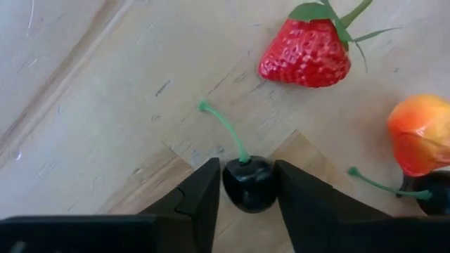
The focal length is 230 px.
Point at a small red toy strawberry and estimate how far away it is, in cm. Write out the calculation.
Position in the image: (305, 60)
Opposite edges: (289, 16), (350, 65)
Size in pixels = √((350 - 289)² + (65 - 16)²) = 78 px
Real size ≈ 2.8 cm
Distance = focal length × real size / size in pixels = 230 × 2.8 / 78 = 8.3 cm
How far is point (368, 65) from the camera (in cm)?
10.5
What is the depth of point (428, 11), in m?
0.102
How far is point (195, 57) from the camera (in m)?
0.103
